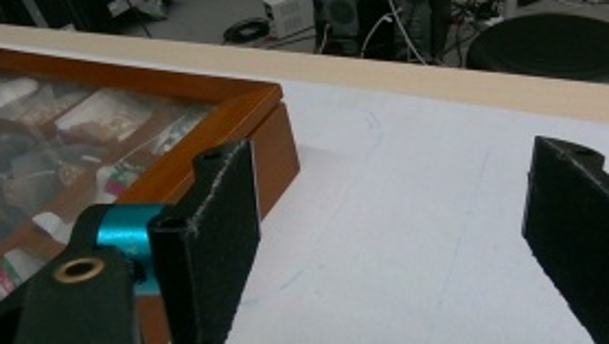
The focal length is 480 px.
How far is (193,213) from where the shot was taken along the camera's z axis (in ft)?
0.266

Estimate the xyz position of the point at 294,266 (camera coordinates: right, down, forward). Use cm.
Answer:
(-0.5, 4.9, 24.9)

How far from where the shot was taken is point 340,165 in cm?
30.5

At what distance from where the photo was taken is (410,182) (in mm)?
282

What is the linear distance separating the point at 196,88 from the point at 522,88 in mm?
250

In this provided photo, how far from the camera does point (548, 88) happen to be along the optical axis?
14.32 inches

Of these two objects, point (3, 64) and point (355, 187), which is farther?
point (3, 64)

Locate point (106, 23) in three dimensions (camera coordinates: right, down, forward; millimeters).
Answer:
(-570, -431, 1473)

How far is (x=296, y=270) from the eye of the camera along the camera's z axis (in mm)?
246

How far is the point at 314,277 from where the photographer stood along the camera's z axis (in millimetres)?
241

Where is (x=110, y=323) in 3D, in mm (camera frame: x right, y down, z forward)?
(-25, 20, 63)

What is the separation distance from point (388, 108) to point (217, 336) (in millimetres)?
282

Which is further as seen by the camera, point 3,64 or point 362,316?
point 3,64

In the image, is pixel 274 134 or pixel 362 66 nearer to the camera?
pixel 274 134

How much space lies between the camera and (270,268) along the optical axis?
0.251m

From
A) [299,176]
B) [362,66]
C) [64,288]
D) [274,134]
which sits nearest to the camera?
[64,288]

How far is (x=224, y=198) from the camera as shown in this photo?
0.302 ft

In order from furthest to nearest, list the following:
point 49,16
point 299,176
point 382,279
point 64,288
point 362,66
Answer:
point 49,16, point 362,66, point 299,176, point 382,279, point 64,288

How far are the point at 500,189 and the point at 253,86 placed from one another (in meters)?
0.153

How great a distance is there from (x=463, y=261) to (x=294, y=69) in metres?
0.275

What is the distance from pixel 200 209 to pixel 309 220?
0.634 feet

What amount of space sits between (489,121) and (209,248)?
0.905 feet

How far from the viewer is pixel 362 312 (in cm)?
21.9
